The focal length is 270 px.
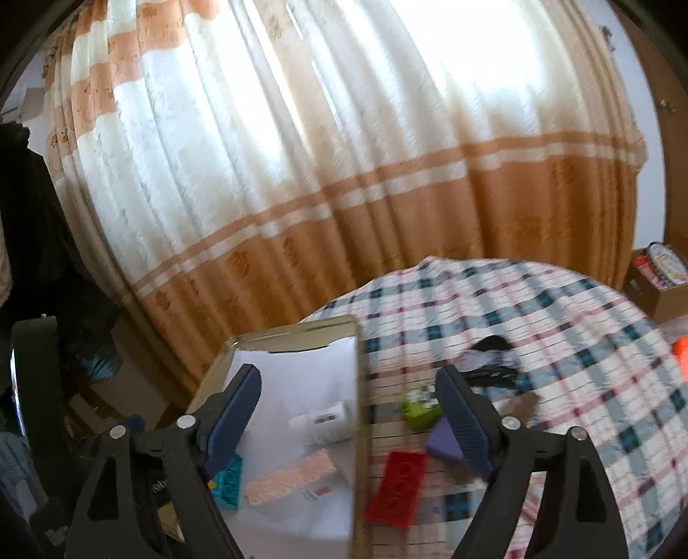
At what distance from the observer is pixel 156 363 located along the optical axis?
1.017 meters

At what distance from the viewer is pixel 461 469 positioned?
0.168 m

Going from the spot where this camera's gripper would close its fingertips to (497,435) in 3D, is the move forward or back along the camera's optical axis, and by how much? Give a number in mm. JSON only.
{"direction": "back", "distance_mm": 66}

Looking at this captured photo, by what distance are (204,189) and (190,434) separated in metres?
0.713

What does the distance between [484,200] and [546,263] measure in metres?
0.303

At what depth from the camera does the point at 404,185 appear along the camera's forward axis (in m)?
0.518

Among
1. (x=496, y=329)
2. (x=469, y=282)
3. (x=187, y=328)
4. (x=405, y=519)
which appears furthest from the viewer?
(x=187, y=328)

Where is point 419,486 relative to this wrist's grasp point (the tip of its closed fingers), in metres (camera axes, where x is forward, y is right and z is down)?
(0.026, 0.053, 0.106)

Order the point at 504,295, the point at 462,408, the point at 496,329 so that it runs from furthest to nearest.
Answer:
the point at 504,295, the point at 496,329, the point at 462,408

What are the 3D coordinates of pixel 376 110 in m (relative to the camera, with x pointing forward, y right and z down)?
(0.440, 0.059, -0.379)

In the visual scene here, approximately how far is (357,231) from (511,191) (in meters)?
0.412

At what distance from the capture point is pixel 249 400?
9.7cm

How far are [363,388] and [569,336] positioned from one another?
0.241 meters

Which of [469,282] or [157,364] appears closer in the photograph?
[469,282]

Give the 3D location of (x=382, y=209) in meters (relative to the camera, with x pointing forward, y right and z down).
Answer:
(0.558, 0.077, -0.192)

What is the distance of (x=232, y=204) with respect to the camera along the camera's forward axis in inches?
25.94

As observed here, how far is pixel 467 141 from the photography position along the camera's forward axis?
0.461m

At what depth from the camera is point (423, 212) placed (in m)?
0.541

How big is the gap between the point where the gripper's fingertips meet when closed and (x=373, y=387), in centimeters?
17.0

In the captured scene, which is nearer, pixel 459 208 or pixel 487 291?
pixel 487 291

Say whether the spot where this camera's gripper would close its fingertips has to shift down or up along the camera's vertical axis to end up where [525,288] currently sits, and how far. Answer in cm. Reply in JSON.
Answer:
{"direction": "up", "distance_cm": 4.7}

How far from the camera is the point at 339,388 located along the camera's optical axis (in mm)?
283

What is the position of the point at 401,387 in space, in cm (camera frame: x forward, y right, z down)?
(26.9, 5.9, 9.7)

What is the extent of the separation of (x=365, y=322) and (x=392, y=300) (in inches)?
2.15

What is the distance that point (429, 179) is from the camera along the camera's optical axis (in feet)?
1.652

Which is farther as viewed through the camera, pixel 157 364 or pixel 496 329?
pixel 157 364

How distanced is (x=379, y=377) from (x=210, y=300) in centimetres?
67.4
